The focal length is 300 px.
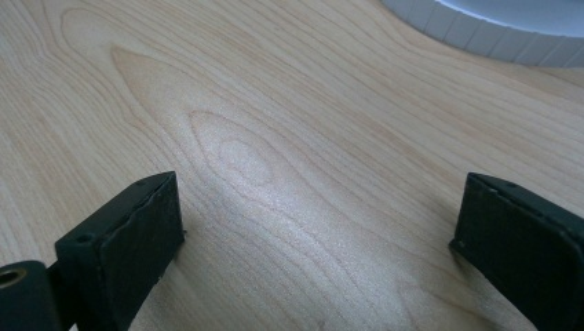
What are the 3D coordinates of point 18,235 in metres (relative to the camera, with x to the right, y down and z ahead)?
(-0.090, 0.023, 0.098)

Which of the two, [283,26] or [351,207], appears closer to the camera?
[351,207]

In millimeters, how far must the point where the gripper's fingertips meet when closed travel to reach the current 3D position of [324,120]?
25

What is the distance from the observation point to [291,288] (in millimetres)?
89

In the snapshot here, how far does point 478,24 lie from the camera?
0.124 metres

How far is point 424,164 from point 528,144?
4.2 cm

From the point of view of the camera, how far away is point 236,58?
0.440 ft

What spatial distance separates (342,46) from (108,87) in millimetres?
104

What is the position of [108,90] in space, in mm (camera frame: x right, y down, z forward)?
(-78, -32, 126)

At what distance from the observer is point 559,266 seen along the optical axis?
2.29 inches

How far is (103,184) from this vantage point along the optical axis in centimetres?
10.6

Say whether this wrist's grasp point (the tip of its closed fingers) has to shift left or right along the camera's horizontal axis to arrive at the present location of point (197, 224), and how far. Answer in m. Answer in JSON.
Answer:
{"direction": "left", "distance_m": 0.040}

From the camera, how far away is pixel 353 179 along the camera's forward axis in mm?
106

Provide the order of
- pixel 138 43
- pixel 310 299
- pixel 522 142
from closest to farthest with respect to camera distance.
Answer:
pixel 310 299 < pixel 522 142 < pixel 138 43

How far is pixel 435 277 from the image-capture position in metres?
0.090

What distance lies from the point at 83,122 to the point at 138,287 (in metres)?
0.086

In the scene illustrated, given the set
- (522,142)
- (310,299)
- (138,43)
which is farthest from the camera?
(138,43)

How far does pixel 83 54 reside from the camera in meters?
0.136

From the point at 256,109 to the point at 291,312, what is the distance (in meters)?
0.075

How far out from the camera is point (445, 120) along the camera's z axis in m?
0.117

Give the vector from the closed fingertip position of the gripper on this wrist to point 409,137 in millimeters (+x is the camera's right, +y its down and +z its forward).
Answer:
(36, -17, 1)

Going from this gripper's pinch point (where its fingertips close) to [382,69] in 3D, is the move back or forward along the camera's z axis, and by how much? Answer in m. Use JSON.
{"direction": "forward", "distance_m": 0.018}

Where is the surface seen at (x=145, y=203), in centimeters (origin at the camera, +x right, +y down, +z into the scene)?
(-3.3, 0.9, 6.7)

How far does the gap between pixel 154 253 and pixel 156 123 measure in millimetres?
64

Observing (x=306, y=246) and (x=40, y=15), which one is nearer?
(x=306, y=246)

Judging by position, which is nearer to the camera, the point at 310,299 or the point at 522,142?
the point at 310,299

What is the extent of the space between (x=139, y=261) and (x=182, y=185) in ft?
0.144
